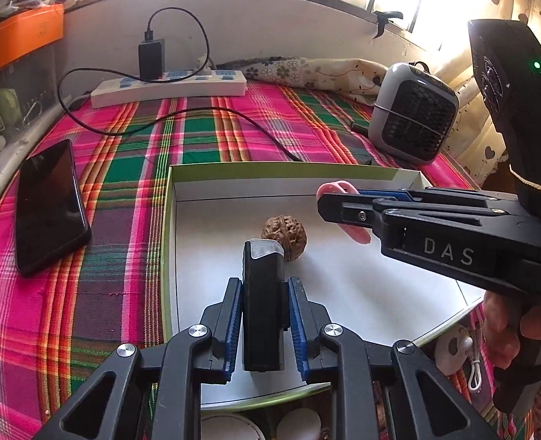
Report the point-to-point distance between the spot at [249, 303] and the spot at [302, 37]. I need it in inches. A rough figure will do.
=> 20 inches
Estimate depth: the spot at [249, 303]. I need it in inches. A rough figure will do.
=> 4 inches
I'm wondering how far the spot at [326, 263] is from the spot at [377, 295]. I need it in inches. A rough figure will do.
=> 2 inches
Distance from the spot at [319, 40] to the spot at [335, 246], in inches? A rough figure will do.
=> 18 inches
